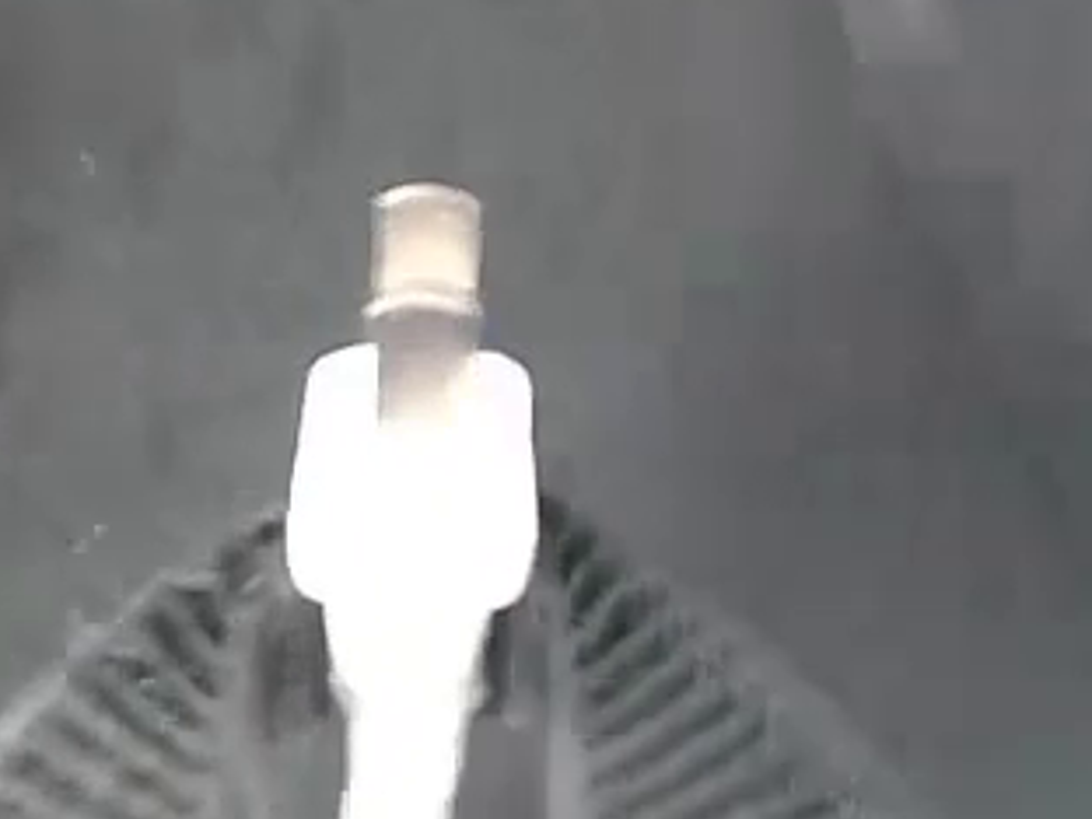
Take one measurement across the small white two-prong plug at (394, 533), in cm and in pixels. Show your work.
True size ≈ 1.8 cm
Edge pixels: (285, 533), (537, 533)
Size in pixels = 537 - 285 = 252 px
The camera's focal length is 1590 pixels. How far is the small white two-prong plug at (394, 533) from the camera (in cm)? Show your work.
Distance = focal length × true size / size in pixels = 1590 × 1.8 / 252 = 11.4 cm
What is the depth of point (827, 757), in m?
0.095
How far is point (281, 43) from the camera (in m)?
0.179
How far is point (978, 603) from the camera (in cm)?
18.2
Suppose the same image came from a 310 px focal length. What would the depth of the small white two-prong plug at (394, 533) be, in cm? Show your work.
Distance = focal length × true size / size in pixels = 310 × 1.8 / 252 = 2.2 cm
